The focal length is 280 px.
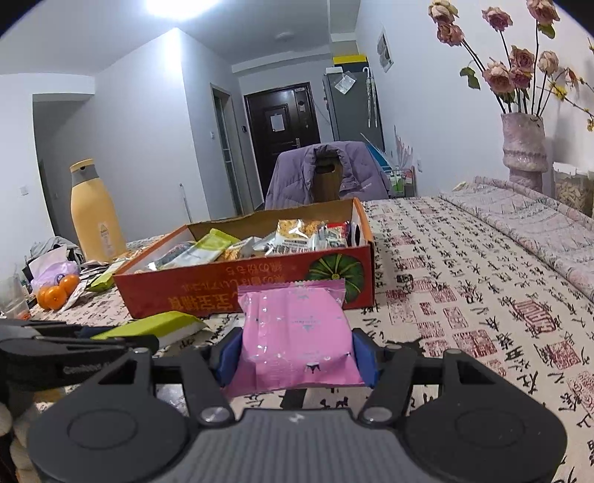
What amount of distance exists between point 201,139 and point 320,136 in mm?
2382

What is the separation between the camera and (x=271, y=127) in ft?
14.363

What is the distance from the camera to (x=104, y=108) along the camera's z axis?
233.5 cm

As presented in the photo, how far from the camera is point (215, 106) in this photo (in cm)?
311.6

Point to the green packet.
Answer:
[156,327]

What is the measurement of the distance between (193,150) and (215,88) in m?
1.346

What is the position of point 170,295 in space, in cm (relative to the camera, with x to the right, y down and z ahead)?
(-15.2, 3.2, 30.5)

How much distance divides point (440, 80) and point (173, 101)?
2.568 meters

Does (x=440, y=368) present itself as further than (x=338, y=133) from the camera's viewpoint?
No

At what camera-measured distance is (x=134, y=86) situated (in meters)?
2.238

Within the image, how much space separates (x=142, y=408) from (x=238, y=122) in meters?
4.643

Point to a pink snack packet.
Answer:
(297, 334)

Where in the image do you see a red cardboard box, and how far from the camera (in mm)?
(208, 286), 291 mm

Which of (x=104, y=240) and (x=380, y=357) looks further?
(x=104, y=240)

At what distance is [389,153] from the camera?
8.617 ft

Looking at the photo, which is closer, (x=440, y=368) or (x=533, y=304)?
(x=440, y=368)

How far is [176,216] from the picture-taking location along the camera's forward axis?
9.402ft

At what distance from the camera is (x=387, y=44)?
1598mm

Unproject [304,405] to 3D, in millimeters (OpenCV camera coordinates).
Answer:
(4, 99, 183)

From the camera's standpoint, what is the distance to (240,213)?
386.0 centimetres
